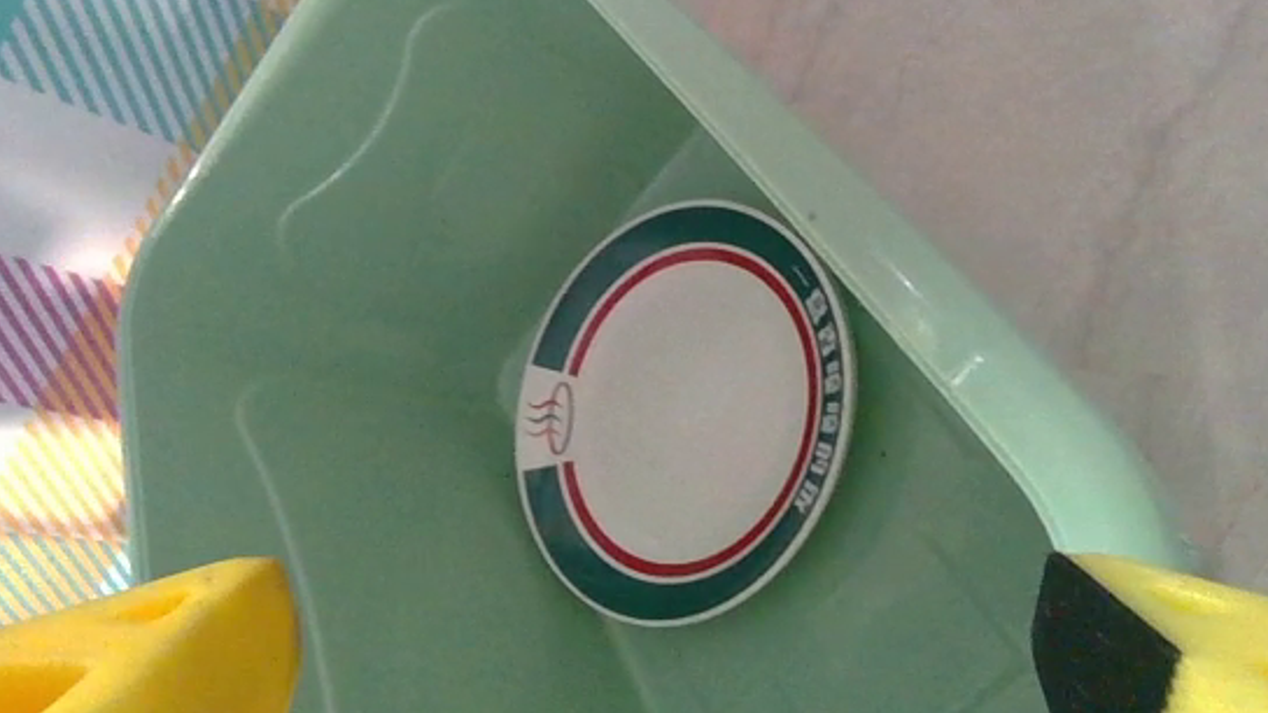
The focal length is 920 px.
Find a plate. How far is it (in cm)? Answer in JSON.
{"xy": [686, 413], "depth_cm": 39.6}
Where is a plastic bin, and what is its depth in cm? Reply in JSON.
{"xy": [478, 92], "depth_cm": 39.9}
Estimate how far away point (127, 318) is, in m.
0.37
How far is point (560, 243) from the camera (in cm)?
47.2
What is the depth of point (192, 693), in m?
0.07
